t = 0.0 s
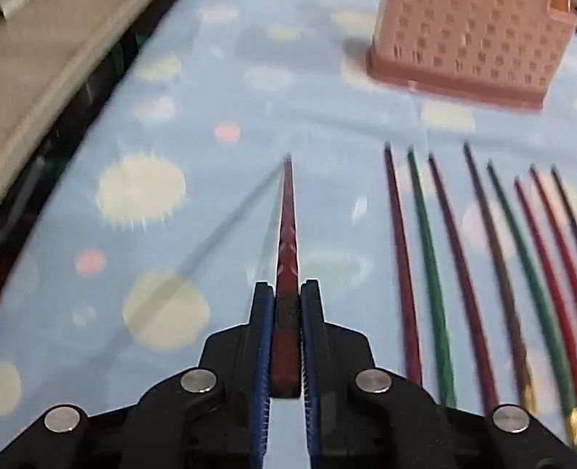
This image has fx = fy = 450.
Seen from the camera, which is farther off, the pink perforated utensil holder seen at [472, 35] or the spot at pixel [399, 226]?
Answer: Probably the pink perforated utensil holder seen at [472, 35].
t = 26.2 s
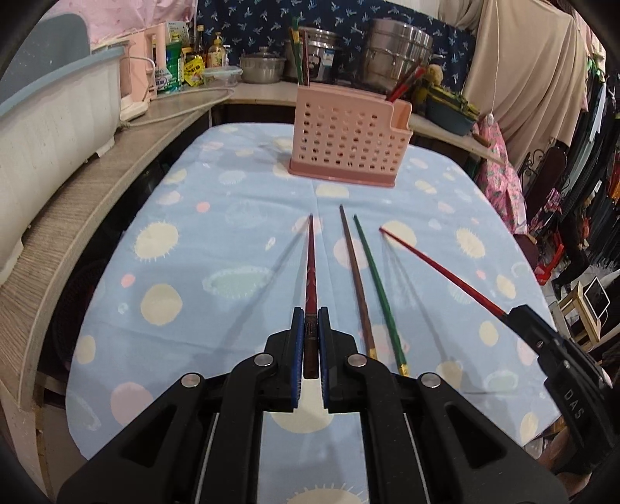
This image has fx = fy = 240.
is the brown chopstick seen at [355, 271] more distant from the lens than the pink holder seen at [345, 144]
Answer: no
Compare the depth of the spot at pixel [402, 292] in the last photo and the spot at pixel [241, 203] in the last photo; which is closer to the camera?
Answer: I'd say the spot at pixel [402, 292] in the last photo.
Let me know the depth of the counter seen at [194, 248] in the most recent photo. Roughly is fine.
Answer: Estimated at 0.25 metres.
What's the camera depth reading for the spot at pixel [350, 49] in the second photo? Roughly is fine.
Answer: Estimated at 0.87 metres.
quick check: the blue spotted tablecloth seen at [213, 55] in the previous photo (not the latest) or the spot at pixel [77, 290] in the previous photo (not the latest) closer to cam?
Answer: The spot at pixel [77, 290] in the previous photo (not the latest) is nearer.
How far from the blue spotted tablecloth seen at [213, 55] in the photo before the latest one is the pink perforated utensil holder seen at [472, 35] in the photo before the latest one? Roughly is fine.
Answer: Best guess: 0.24 metres.
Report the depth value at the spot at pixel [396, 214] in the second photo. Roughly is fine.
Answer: Depth: 0.34 metres.
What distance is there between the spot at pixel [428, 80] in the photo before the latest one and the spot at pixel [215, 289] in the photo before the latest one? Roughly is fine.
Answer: approx 0.27 metres
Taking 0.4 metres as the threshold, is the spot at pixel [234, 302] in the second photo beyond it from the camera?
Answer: no
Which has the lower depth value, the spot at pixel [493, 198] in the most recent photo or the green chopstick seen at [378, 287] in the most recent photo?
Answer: The green chopstick seen at [378, 287] in the most recent photo, I think.
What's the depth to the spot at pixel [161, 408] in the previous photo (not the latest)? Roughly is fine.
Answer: The spot at pixel [161, 408] in the previous photo (not the latest) sits about 0.07 metres away.
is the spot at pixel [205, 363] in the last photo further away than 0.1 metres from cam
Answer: yes
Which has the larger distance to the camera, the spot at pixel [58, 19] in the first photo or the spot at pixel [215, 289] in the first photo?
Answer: I'd go with the spot at pixel [58, 19] in the first photo.
